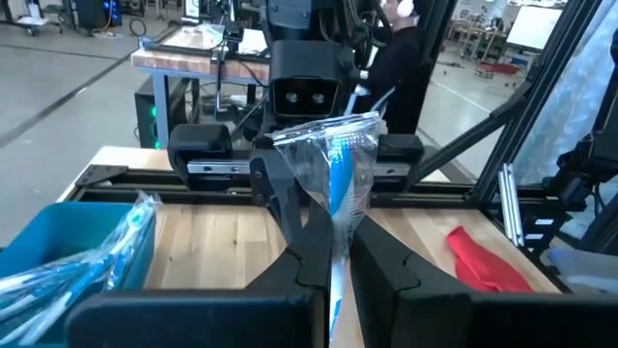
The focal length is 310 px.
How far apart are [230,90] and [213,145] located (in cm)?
269.7

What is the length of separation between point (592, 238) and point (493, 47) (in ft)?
16.148

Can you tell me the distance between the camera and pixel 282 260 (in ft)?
0.234

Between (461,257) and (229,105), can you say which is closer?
(461,257)

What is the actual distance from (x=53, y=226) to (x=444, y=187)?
0.662 m

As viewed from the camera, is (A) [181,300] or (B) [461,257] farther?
(B) [461,257]

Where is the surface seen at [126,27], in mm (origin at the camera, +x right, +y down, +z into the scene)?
(-2873, -2330, 4836)

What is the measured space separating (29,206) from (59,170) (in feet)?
1.164

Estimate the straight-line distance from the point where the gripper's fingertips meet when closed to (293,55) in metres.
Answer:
0.137

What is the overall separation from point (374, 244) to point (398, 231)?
0.493 m

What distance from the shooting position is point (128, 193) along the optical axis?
489 mm

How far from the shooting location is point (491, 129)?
54.7 cm

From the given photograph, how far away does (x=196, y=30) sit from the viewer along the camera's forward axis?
1.972 metres

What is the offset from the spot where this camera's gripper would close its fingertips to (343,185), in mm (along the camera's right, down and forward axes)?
(0, -17, -16)

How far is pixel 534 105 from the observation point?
0.540 meters

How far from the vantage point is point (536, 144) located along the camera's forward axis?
2113 millimetres

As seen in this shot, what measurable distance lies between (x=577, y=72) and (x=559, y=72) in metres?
1.853

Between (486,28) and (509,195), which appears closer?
(509,195)

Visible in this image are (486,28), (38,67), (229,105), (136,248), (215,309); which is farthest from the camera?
(486,28)

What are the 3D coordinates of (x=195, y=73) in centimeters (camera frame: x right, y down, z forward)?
(-51.1, -45.5, 138.0)

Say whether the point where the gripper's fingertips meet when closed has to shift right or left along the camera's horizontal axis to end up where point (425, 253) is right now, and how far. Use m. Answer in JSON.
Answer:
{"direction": "right", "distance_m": 0.176}

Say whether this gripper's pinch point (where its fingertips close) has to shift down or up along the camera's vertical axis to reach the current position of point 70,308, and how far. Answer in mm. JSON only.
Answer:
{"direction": "down", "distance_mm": 110}

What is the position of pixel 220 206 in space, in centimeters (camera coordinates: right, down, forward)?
(-15.2, 5.0, 52.7)

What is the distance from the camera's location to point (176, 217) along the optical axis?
49.0 centimetres

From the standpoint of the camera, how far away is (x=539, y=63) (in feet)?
1.662

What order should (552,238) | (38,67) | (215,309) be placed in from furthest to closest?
(38,67)
(552,238)
(215,309)

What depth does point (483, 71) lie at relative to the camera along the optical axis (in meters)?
4.813
